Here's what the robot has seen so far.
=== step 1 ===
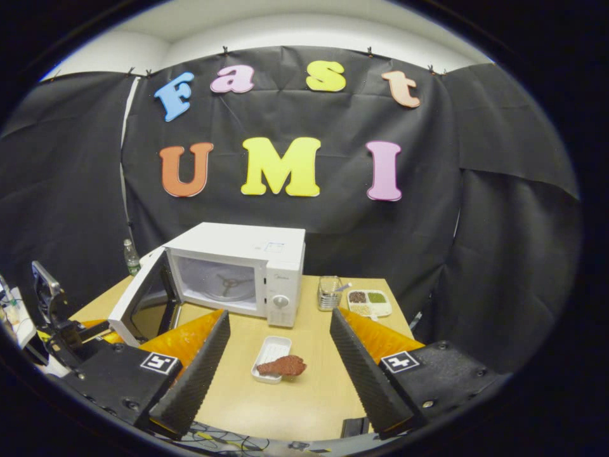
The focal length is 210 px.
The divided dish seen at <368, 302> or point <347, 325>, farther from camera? the divided dish seen at <368, 302>
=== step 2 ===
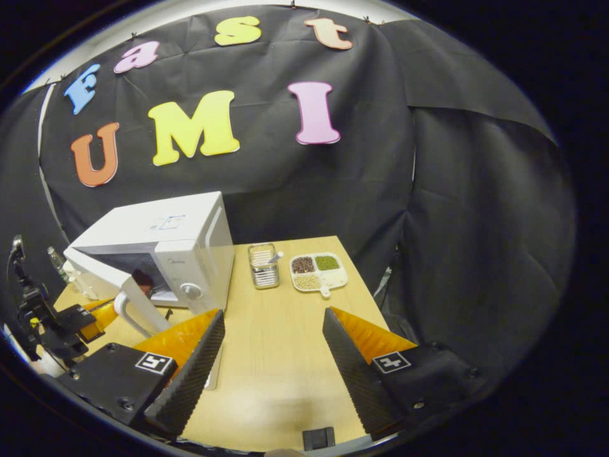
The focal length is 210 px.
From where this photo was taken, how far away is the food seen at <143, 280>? 17.0 inches
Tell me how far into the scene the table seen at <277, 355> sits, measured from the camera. 13.7 inches
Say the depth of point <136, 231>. 13.2 inches
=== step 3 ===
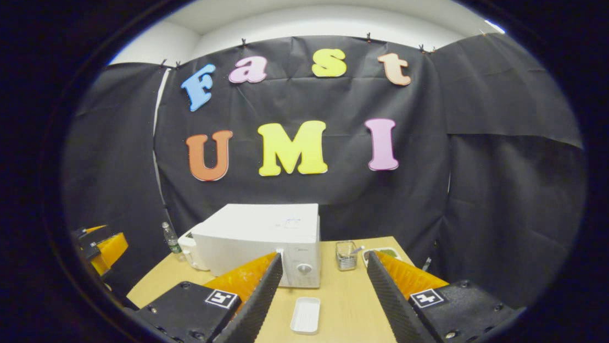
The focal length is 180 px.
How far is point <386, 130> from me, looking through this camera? 31.8 inches
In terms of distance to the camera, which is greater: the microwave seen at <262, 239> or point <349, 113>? point <349, 113>
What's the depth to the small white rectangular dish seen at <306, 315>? 13.4 inches
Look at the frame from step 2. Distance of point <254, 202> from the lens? 30.2 inches
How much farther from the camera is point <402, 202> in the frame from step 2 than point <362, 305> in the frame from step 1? 7.5 inches
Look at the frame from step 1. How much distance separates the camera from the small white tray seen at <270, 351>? 17.1 inches
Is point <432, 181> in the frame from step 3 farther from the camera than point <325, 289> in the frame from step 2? yes
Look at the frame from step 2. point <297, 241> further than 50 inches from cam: no
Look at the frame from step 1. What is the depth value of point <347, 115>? 30.8 inches
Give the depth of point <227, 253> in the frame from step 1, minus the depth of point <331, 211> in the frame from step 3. -15.6 inches
